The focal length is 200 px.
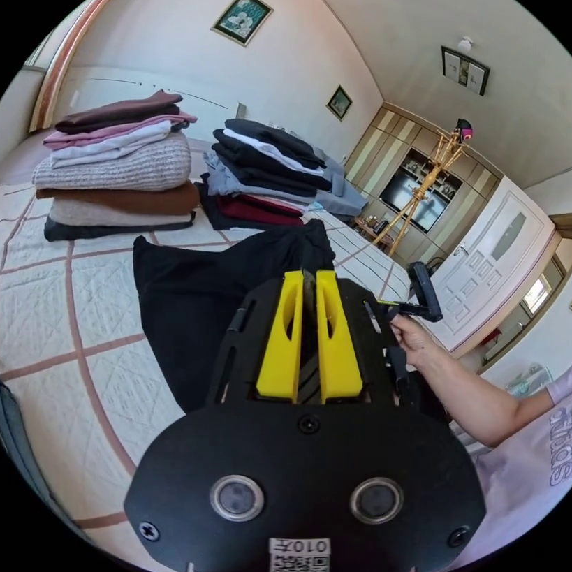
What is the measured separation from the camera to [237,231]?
69.3 centimetres

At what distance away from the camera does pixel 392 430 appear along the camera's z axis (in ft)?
0.142

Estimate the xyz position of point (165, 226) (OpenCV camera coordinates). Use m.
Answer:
(-0.352, -0.164, 0.490)

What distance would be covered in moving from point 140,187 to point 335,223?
4.237 ft

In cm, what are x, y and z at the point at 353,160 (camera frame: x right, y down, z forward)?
(176.3, -335.1, 438.3)

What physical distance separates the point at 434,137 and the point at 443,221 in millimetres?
2152

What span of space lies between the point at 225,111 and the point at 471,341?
4938 millimetres

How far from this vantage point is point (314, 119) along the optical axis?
282.1 centimetres

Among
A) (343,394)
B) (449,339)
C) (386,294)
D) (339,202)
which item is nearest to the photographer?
(343,394)

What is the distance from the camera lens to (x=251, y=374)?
2.70 inches

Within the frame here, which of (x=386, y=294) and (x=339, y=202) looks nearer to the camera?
(x=386, y=294)

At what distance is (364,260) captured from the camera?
108.7 cm

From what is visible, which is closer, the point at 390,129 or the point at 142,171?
the point at 142,171

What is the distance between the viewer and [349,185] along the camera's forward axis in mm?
4073

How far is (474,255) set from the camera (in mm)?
1935

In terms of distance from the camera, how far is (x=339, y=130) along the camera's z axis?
340.5cm

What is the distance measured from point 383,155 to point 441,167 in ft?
10.729

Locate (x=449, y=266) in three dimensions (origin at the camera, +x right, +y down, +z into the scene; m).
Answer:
(2.401, -0.255, 2.241)

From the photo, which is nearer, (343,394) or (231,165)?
(343,394)

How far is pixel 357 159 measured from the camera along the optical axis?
429.5cm

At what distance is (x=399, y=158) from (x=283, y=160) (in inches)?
197.24

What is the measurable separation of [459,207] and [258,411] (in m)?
5.357

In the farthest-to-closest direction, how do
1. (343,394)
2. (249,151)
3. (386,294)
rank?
(386,294), (249,151), (343,394)
